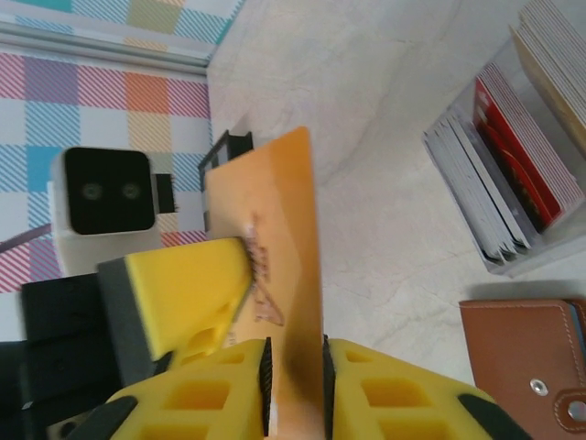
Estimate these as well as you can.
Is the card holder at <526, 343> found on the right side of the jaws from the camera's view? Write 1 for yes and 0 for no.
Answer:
1
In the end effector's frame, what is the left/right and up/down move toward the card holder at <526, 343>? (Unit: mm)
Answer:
Right: 147 mm and down: 95 mm.
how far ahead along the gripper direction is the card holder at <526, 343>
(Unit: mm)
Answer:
100 mm.
